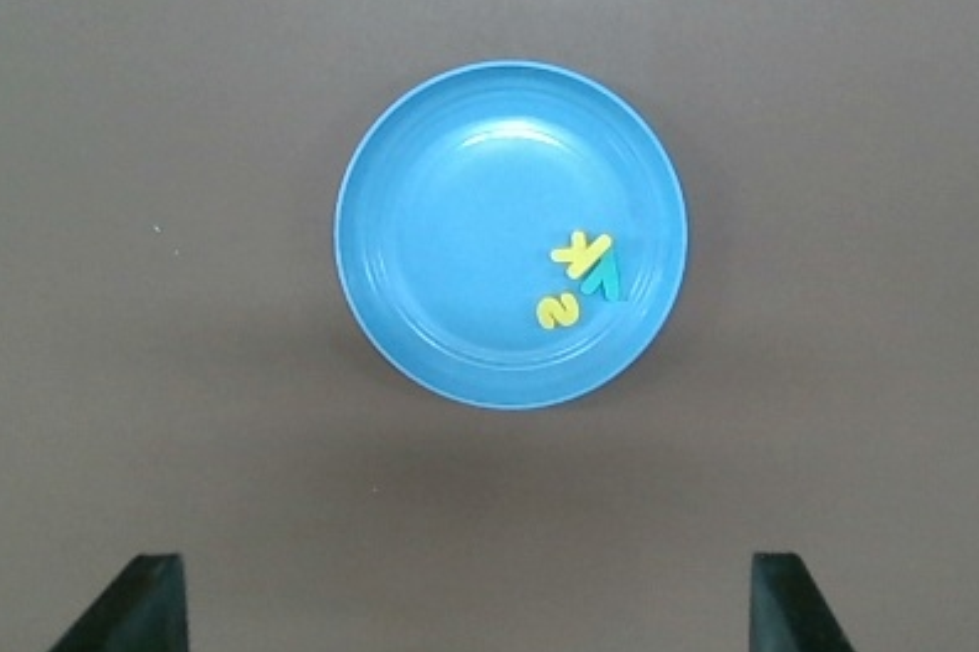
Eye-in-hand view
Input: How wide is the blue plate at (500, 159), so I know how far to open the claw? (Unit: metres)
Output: Approximately 0.195 metres.
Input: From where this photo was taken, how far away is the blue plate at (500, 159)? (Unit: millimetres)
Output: 551 millimetres.
